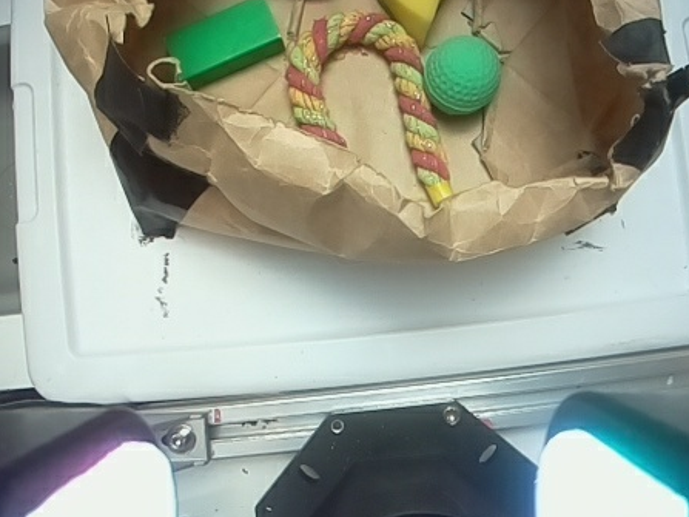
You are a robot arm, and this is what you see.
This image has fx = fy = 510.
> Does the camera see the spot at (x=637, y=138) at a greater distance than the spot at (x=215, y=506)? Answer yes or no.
No
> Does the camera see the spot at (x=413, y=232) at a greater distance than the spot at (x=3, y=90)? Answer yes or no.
No
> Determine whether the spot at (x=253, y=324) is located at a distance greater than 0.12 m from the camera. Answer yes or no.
Yes
